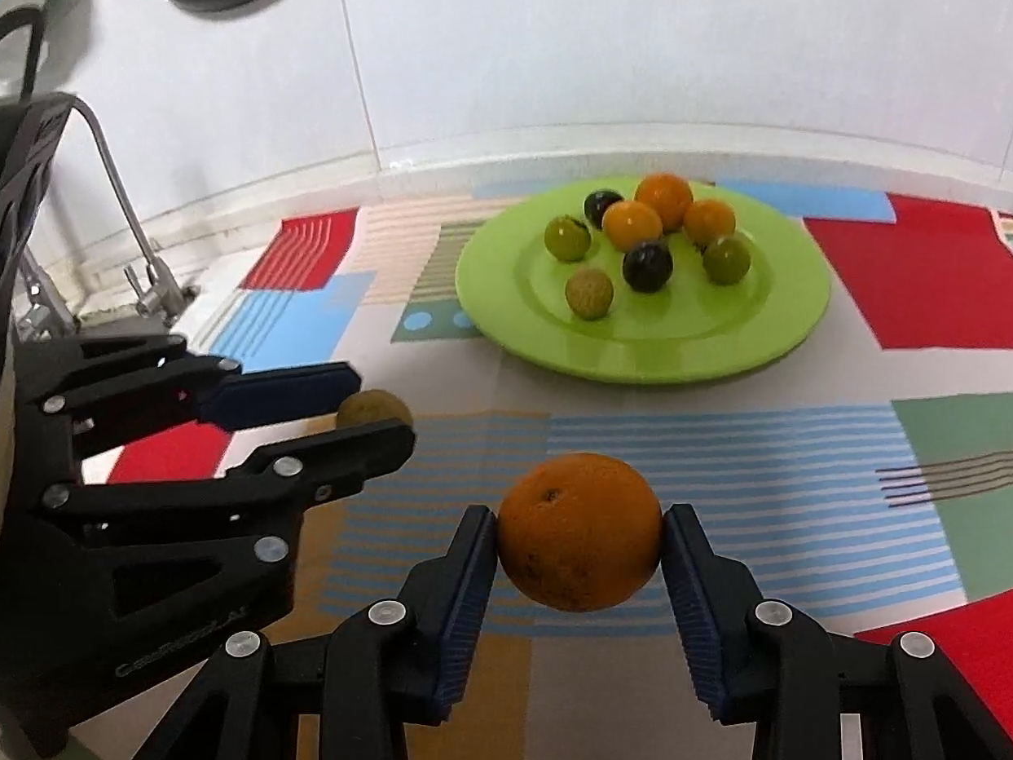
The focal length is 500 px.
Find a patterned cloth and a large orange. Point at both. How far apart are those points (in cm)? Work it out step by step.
Patterned cloth: at (958, 464), depth ≈ 18.4 cm
Large orange: at (582, 519), depth ≈ 10.4 cm
Offset across the image ≈ 17.8 cm
Depth offset = 18.4 - 10.4 = 8.0 cm
Distance = √(offset across the image² + depth offset²) = √(17.8² + 8.0²) = 19.5 cm
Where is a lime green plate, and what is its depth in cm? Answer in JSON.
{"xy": [686, 332], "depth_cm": 25.4}
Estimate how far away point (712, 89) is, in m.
0.33
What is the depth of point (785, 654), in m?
0.06
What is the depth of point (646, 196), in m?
0.31
